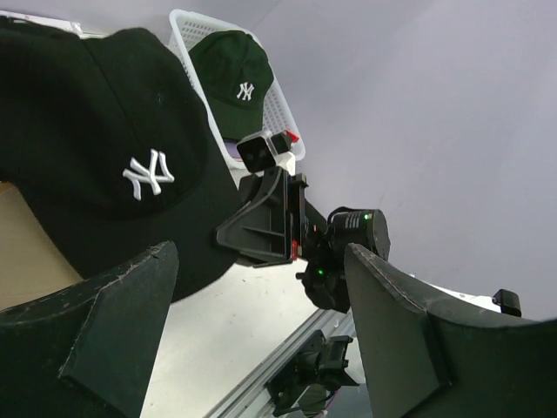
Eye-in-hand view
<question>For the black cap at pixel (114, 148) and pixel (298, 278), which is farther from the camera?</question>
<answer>pixel (298, 278)</answer>
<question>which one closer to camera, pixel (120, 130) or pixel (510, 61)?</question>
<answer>pixel (120, 130)</answer>
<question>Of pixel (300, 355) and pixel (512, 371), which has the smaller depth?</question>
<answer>pixel (512, 371)</answer>
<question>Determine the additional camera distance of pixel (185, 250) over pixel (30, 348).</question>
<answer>around 21.2 centimeters</answer>
